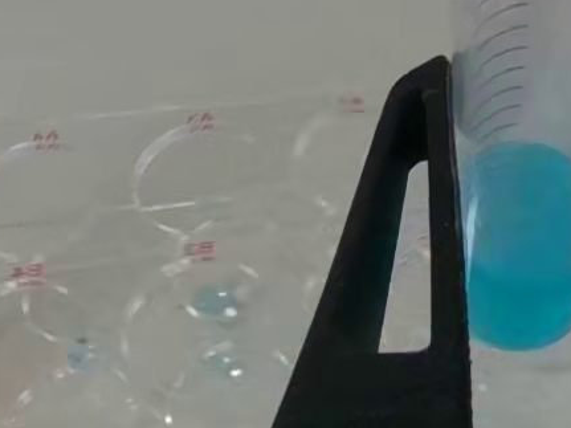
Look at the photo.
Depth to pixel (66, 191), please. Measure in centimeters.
30.7 cm.
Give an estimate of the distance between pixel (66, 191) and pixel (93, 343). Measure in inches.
2.3 in.
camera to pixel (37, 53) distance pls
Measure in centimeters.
34.2 cm.
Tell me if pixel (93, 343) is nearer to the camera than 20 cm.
No.
